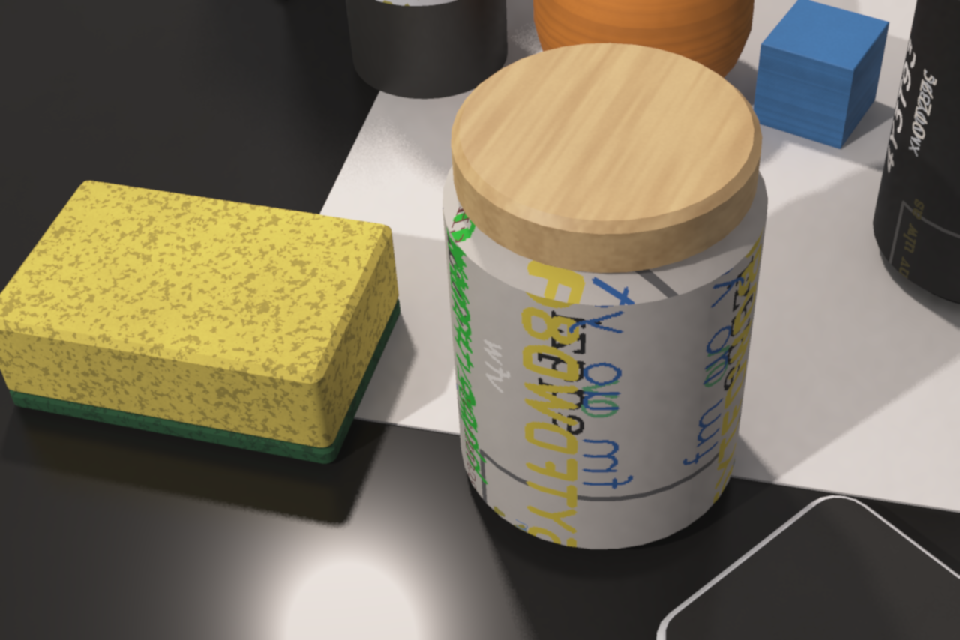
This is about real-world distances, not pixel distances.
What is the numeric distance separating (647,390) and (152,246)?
16.7 centimetres

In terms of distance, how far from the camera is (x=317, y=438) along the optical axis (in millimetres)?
396

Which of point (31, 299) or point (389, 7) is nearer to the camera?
point (31, 299)

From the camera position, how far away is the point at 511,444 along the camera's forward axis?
0.356m

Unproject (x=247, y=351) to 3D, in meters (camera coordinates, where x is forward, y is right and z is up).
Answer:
(0.387, -0.063, -0.008)

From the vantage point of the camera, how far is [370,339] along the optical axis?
41.9cm

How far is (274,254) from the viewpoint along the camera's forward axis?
0.415 meters

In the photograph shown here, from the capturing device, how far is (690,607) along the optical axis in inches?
14.04

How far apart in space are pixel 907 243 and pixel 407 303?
155 mm

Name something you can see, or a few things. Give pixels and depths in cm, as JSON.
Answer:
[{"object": "sponge", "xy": [201, 318], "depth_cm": 39.7}]

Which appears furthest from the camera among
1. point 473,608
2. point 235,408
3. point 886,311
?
point 886,311

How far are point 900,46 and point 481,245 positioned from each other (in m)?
0.285

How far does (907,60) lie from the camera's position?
412 millimetres

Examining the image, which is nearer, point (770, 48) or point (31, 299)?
point (31, 299)

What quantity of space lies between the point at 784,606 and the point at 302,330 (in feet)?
0.483

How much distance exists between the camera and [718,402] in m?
0.349

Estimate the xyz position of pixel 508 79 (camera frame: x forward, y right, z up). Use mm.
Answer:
(338, 7, 57)

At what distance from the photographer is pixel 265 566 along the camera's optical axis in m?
0.381
